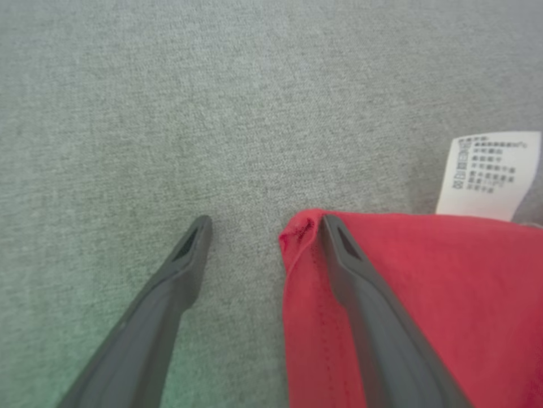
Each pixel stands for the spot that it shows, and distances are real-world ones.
Distance (the spot at pixel (210, 139), the spot at pixel (430, 290)): 3.9 inches
direct distance the spot at pixel (176, 45)–the spot at pixel (350, 376): 5.6 inches
line length the spot at pixel (266, 21) to the spot at pixel (270, 254): 4.2 inches
camera range to the spot at pixel (270, 254): 3.7 inches
sensor-to-spot at pixel (176, 45) distance: 4.6 inches
the spot at pixel (266, 21) camera depth: 5.1 inches
